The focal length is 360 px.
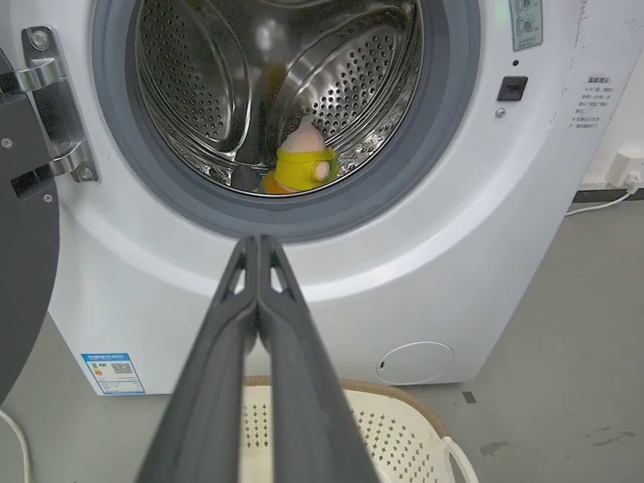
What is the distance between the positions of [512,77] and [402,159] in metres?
0.118

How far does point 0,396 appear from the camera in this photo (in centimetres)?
27.8

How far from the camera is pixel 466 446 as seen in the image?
0.568m

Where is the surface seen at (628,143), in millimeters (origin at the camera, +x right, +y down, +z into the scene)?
(818, -266, 1041)

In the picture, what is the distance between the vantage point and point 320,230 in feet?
1.349

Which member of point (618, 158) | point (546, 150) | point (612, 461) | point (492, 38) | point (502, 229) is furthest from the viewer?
point (618, 158)

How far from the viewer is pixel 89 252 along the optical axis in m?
0.362

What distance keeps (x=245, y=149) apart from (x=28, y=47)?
18.76 inches

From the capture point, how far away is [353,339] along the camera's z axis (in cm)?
50.9

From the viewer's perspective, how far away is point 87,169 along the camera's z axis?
321mm

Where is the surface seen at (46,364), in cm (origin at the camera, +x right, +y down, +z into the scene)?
(-51.0, 23.2, 59.1)

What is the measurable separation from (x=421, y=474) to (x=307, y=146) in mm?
452

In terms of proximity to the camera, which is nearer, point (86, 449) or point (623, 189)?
point (86, 449)

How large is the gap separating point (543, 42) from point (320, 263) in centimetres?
30.2

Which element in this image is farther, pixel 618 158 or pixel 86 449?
pixel 618 158

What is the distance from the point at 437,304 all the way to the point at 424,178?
17.5cm

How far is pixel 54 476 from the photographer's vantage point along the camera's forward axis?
465 millimetres

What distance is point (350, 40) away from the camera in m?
0.644

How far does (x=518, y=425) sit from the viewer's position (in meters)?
0.602

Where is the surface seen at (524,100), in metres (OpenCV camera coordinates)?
(0.187, -0.132, 0.352)

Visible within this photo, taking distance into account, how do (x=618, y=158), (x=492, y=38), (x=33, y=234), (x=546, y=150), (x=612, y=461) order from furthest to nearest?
(x=618, y=158)
(x=612, y=461)
(x=546, y=150)
(x=492, y=38)
(x=33, y=234)

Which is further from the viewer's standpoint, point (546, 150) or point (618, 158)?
point (618, 158)

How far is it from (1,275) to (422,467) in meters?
0.495
